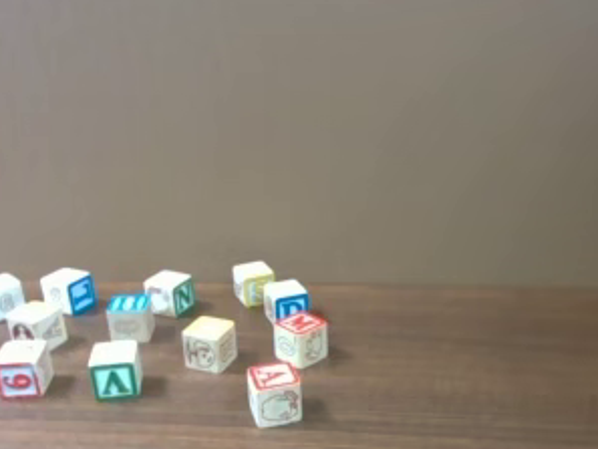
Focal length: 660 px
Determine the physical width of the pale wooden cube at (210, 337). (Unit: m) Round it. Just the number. 0.04
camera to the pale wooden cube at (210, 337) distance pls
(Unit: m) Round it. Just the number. 0.48
